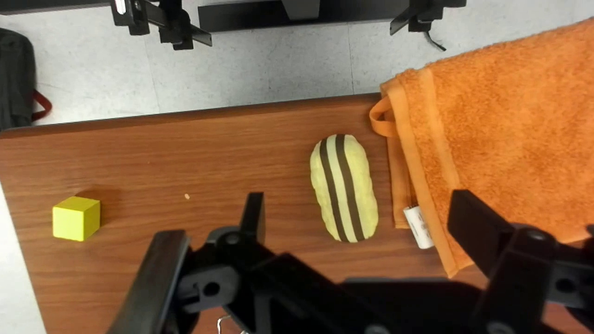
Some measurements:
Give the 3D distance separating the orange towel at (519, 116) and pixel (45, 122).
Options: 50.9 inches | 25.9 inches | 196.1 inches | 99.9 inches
50.9 inches
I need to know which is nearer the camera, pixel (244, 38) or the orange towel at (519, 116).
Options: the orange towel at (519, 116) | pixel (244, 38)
the orange towel at (519, 116)
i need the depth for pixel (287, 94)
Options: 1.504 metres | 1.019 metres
1.019 metres
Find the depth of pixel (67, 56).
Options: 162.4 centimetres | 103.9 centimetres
103.9 centimetres
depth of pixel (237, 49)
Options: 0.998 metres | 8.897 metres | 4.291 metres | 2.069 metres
0.998 metres
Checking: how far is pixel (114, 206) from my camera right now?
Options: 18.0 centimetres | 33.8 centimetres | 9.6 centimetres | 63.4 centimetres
33.8 centimetres
